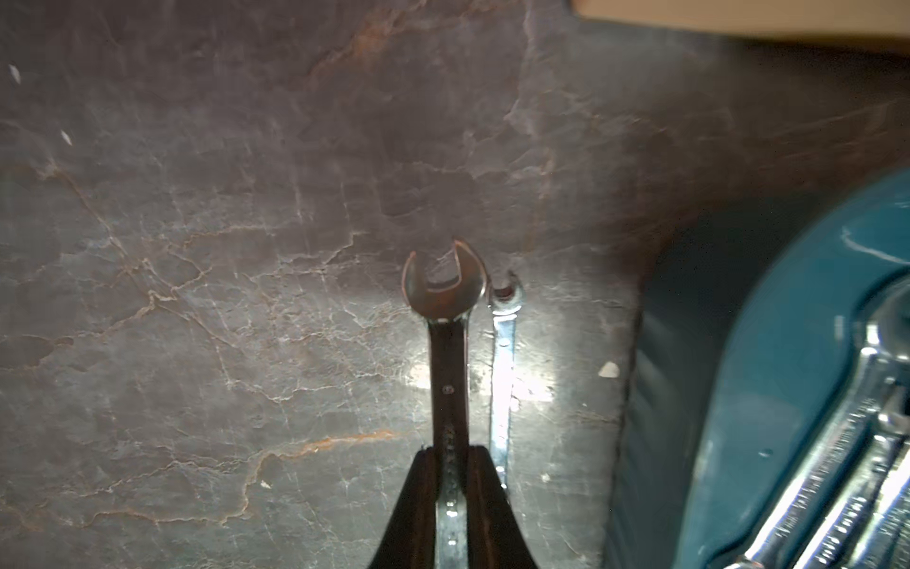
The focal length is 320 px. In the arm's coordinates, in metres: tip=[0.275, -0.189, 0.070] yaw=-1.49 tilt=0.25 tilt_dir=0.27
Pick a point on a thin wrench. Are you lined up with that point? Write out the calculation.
Thin wrench: pixel (504, 369)
Where the gripper would land: (452, 462)
Gap right in the picture ≈ 0.022 m
Gap up in the picture ≈ -0.002 m
Picture right, in the arm's axes = (cos(yaw), sin(yaw)) = (cos(-1.49), sin(-1.49)) = (0.081, -0.997)
Picture up, in the arm's axes = (-sin(yaw), cos(yaw)) = (0.997, 0.081)
Move = gap right × picture right + gap up × picture up = 0.022 × (0.081, -0.997) + (-0.002) × (0.997, 0.081) = (0.000, -0.022) m
New position = tip + move = (0.275, -0.189) + (0.000, -0.022) = (0.275, -0.211) m
Length of the move = √(0.000² + (-0.022)²) = 0.022 m
Lined up (within 0.02 m)? 0.022 ≥ 0.02, so no
